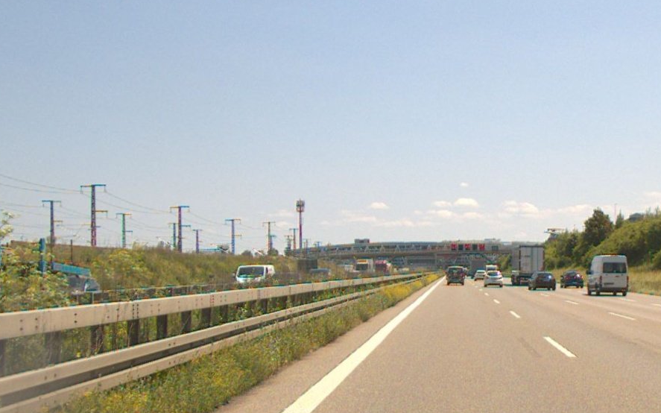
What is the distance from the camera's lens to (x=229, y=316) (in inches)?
744

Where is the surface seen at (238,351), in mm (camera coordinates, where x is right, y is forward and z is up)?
(-1159, 15602, -1773)

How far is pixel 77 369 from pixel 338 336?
617 inches

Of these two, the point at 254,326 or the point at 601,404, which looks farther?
the point at 254,326

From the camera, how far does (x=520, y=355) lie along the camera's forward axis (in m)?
21.1

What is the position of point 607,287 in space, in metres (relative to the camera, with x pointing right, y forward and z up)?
(17.76, 75.87, -4.92)

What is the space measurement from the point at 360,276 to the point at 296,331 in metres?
24.1

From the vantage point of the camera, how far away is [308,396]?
1451cm

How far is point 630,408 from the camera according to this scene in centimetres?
1308

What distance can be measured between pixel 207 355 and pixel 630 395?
5.15 metres

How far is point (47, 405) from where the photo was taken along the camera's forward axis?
9.22 metres

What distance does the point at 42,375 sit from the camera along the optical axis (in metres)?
9.20

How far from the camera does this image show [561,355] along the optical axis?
21.1m

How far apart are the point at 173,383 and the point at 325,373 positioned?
16.5 ft

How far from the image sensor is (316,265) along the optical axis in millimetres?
31176

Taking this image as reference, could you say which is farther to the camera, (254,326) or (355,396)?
(254,326)

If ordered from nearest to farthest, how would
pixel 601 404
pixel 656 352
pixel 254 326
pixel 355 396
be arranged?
pixel 601 404 < pixel 355 396 < pixel 254 326 < pixel 656 352

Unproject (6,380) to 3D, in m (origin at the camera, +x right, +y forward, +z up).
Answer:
(-2.21, 8.55, -1.15)

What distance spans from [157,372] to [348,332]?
52.7 feet

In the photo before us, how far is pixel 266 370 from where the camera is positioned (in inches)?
637

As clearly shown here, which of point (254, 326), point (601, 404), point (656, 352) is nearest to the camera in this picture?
point (601, 404)

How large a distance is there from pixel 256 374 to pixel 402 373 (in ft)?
9.54
